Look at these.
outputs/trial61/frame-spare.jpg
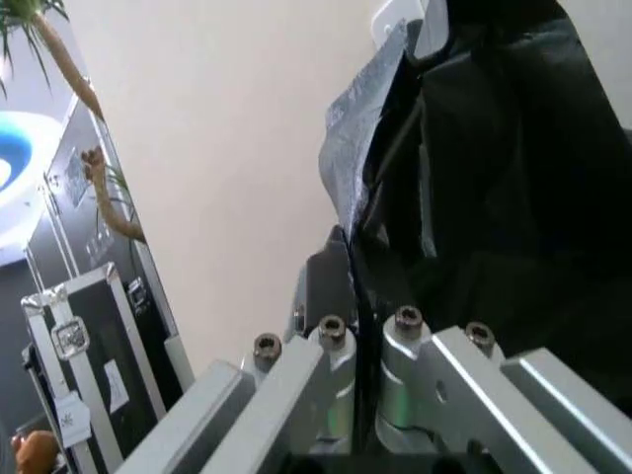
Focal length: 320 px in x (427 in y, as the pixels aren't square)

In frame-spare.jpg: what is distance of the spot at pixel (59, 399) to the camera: About 87.4 centimetres.
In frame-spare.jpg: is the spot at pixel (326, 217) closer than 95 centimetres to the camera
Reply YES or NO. YES.
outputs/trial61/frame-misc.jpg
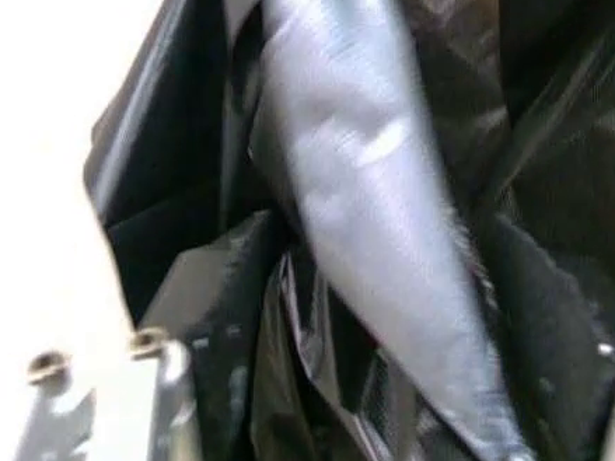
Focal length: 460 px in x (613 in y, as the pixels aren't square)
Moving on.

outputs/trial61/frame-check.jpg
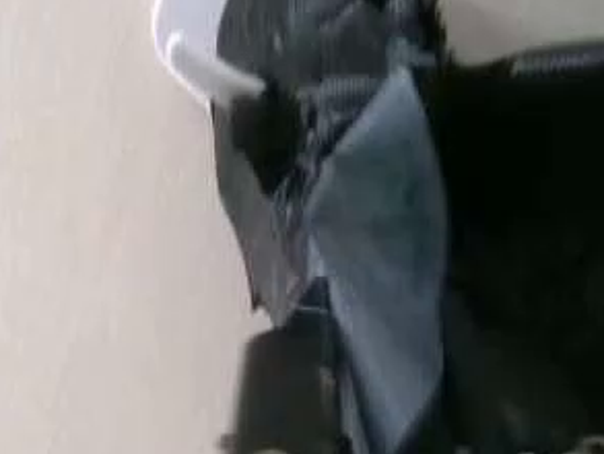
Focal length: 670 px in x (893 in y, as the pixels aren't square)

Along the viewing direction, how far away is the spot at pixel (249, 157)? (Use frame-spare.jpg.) About 47.5 centimetres.
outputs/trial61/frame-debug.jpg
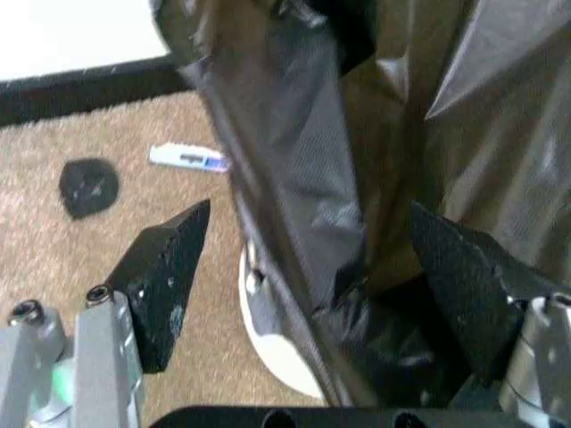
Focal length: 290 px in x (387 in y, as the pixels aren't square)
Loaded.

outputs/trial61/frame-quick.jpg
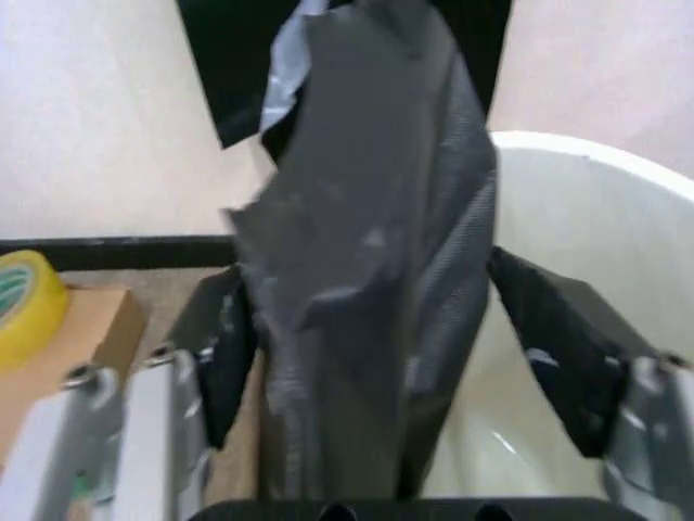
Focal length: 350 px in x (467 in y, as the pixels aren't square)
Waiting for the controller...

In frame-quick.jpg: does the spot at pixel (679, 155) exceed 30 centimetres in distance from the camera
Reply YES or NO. YES.
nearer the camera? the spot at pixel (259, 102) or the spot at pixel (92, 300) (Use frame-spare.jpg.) The spot at pixel (259, 102).
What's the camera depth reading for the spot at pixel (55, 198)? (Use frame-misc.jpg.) About 24.2 centimetres.
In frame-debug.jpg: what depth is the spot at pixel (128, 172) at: About 37.9 centimetres.
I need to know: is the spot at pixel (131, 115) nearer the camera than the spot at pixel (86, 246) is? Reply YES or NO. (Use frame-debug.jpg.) NO.
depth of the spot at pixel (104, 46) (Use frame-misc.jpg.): About 25.3 centimetres.
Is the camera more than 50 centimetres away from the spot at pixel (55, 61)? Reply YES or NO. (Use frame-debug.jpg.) NO.
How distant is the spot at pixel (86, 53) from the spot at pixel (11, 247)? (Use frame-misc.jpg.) About 8.2 centimetres.
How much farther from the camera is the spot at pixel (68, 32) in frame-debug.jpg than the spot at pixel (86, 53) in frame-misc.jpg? 5.5 centimetres.
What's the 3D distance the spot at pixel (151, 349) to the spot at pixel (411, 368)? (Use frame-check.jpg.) About 14.4 centimetres.
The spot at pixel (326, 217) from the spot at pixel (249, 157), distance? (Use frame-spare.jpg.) About 14.3 centimetres.
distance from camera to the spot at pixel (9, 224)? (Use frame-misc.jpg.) About 23.4 centimetres.
